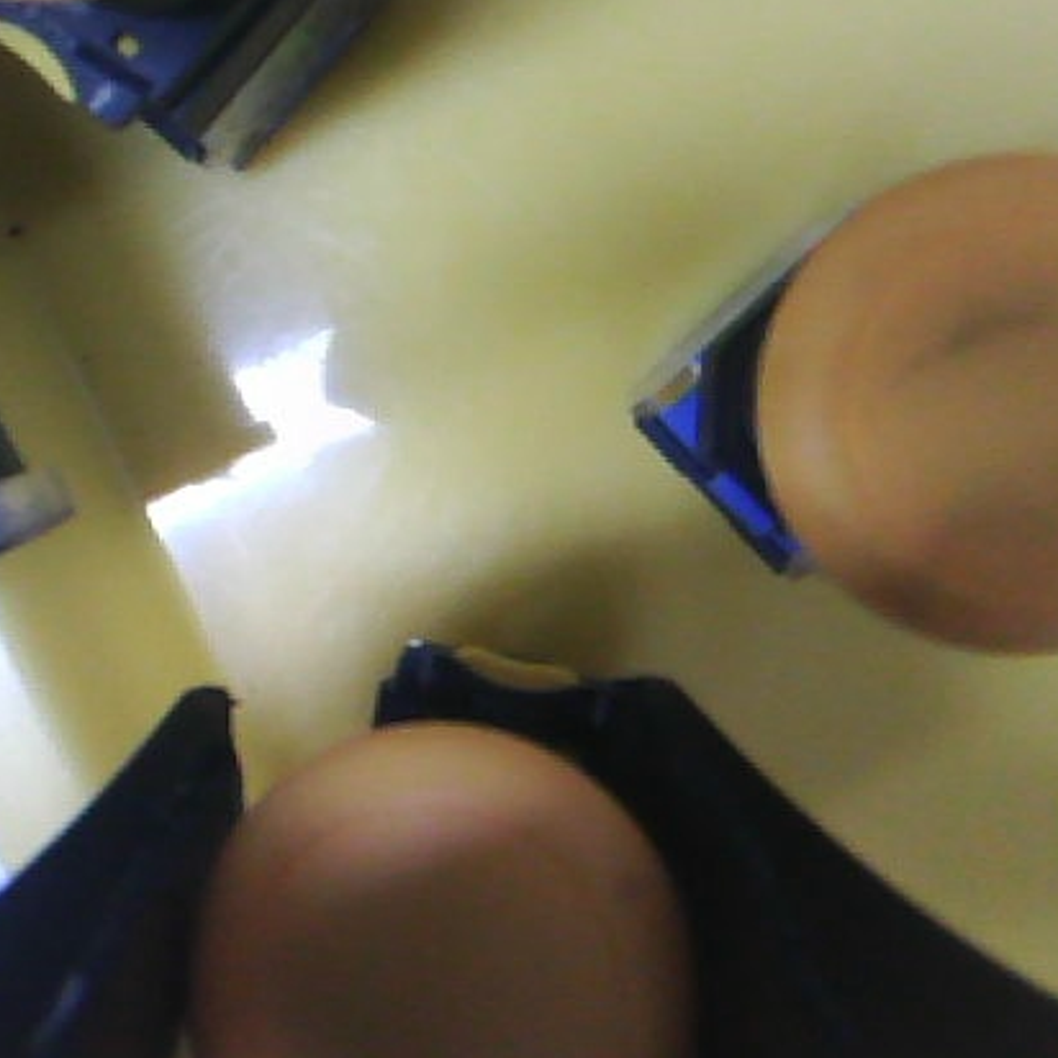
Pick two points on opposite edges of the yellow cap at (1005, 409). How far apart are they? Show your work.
True span ≈ 3.7 cm
Edge pixels: (1005, 157), (1005, 648)
Span in pixels = 648 − 157 = 491 px
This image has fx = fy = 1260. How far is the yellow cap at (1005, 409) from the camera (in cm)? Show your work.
Distance = focal length × true span ÷ span in pixels = 1260 × 3.7 ÷ 491 = 9.5 cm
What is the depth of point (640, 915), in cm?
8.7
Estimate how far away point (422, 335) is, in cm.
17.4
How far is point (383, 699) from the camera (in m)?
0.128
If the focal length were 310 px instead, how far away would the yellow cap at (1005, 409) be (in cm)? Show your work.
Distance = focal length × true span ÷ span in pixels = 310 × 3.7 ÷ 491 = 2.3 cm
